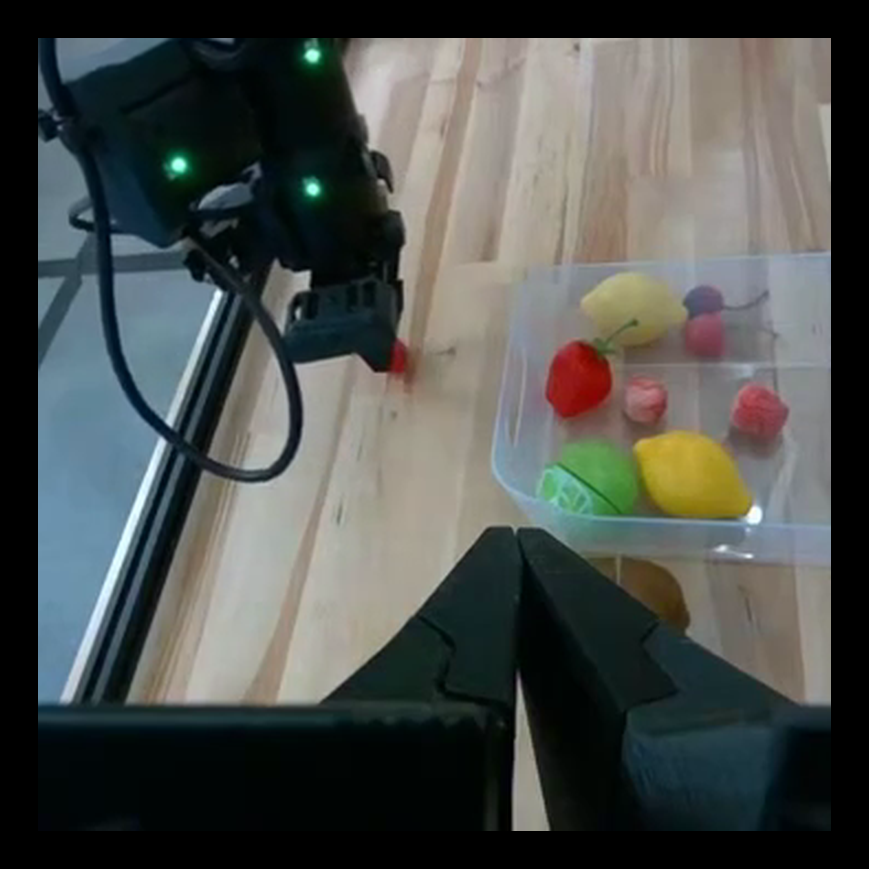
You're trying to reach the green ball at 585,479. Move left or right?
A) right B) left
A)
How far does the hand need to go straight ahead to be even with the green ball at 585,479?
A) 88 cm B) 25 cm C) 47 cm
B)
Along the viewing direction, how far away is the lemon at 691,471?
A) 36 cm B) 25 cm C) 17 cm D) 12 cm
A)
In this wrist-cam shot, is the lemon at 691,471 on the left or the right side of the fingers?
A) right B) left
A)
